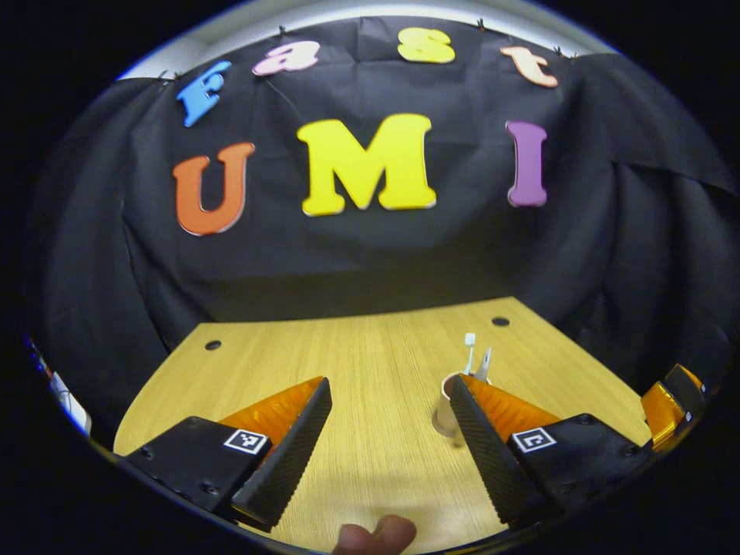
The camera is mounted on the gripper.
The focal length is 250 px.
Pixel (573, 236) or pixel (206, 153): which one is nearer the camera? Answer: pixel (206, 153)
Would you say pixel (522, 281) or pixel (544, 206) is farther from the camera? Answer: pixel (522, 281)
Need depth of pixel (253, 376) from the camera. Answer: 41.2 cm
